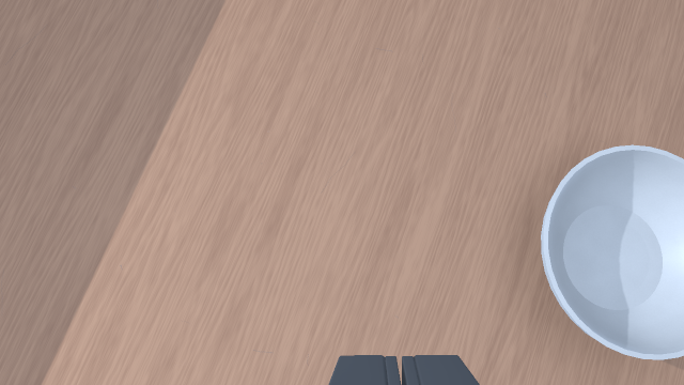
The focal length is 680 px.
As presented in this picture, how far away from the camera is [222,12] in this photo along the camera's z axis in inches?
17.37

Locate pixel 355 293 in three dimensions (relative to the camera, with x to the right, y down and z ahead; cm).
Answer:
(0.8, 6.2, 41.3)

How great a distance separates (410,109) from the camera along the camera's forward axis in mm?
444

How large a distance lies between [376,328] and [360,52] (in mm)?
179

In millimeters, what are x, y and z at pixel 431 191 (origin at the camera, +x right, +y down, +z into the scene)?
(57, 0, 433)

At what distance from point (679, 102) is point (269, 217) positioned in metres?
0.29

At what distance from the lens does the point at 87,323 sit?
38.9 centimetres

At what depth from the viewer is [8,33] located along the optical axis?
0.42m

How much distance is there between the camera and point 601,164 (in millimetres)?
419

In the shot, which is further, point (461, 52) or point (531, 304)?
point (461, 52)

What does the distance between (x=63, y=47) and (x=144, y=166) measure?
9.2 centimetres

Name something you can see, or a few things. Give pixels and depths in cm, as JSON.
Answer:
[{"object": "bowl", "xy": [621, 249], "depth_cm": 43.7}]

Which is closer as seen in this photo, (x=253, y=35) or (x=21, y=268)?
(x=21, y=268)

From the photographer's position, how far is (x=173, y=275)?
401 mm

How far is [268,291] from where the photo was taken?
40.6 centimetres

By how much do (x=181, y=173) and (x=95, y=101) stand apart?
0.07 m

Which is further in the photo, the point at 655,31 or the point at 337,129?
the point at 655,31

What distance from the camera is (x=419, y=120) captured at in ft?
1.45
